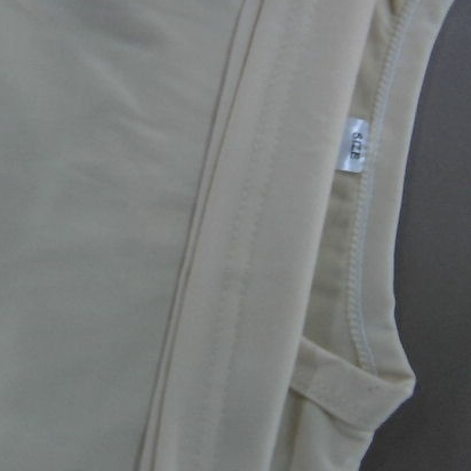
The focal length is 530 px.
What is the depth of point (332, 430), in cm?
17.9
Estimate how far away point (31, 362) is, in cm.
17.6
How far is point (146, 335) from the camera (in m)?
0.180
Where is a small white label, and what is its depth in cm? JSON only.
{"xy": [353, 143], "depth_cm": 19.7}
